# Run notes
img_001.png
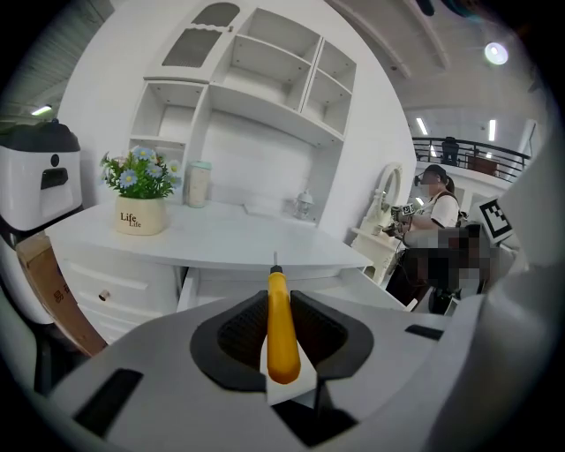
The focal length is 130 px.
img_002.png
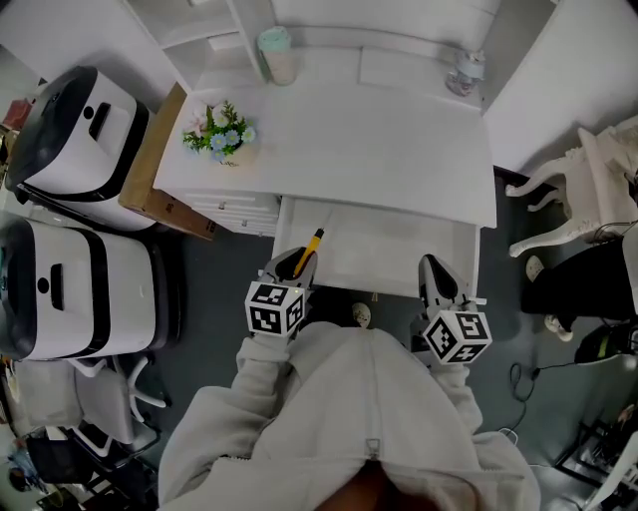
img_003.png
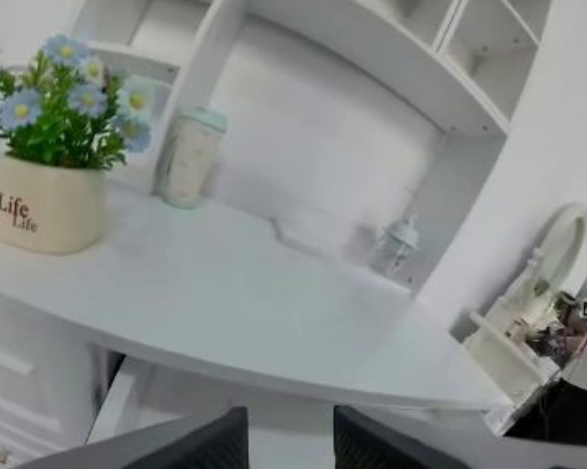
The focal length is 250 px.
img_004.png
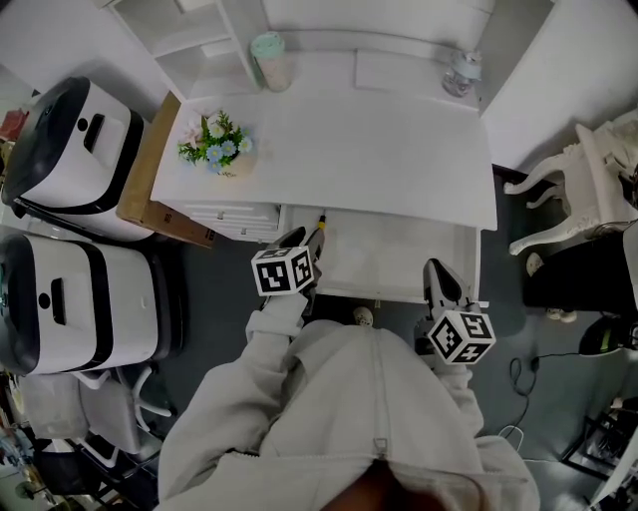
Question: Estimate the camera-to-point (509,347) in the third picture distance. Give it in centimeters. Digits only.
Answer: 75.3

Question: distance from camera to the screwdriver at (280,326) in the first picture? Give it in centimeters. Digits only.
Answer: 8.2

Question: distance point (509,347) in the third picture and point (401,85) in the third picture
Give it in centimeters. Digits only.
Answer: 104.9

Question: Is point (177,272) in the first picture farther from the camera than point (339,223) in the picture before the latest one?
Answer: No.

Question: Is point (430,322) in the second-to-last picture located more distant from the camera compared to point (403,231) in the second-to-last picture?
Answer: No.

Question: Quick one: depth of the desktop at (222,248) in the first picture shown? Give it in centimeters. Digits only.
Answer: 27.3

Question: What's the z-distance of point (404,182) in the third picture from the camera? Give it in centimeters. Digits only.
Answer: 77.6

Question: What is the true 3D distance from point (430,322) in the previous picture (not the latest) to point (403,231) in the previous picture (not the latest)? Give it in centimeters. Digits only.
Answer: 24.6

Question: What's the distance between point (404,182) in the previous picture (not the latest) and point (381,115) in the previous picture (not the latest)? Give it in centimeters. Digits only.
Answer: 22.1

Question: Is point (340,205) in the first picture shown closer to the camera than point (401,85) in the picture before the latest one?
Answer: No.

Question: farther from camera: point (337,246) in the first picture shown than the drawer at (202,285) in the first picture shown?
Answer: Yes.

